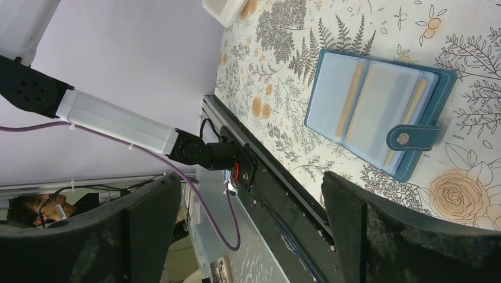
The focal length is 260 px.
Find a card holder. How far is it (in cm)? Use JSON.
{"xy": [378, 98], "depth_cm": 24.9}
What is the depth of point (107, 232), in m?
0.07
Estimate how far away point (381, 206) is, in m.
0.09
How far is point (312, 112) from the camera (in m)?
0.33
